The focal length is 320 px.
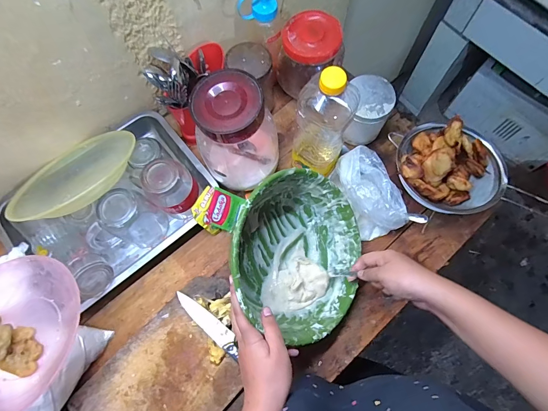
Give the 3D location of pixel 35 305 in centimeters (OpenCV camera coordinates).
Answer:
(-36.3, 15.2, 49.4)

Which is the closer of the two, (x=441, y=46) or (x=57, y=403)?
(x=57, y=403)

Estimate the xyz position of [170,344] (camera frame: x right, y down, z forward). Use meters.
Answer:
(-0.166, 0.222, 0.519)

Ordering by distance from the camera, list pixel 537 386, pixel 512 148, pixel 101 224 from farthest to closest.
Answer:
pixel 512 148 > pixel 101 224 > pixel 537 386

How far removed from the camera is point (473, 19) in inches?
41.01

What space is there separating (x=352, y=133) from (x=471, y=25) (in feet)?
2.63

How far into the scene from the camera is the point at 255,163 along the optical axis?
22.95 inches

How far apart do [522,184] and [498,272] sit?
454 mm

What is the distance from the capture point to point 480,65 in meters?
1.18

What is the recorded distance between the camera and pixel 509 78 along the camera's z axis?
116.6cm

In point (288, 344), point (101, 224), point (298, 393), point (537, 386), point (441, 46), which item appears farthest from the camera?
point (441, 46)

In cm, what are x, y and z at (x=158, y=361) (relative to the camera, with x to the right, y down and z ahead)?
(-18.2, 24.6, 51.0)

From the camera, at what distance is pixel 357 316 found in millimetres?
536

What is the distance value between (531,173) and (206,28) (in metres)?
1.46

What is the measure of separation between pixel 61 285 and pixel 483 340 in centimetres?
56.1

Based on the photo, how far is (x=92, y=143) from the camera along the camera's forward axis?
0.60 meters

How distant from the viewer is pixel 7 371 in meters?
0.44

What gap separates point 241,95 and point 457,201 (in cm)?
39.3

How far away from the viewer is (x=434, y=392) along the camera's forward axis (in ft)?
1.05

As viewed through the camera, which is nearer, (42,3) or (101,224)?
(42,3)

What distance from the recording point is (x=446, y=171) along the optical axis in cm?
52.7

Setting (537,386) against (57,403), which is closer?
(537,386)

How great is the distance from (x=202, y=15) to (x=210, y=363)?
58.8cm
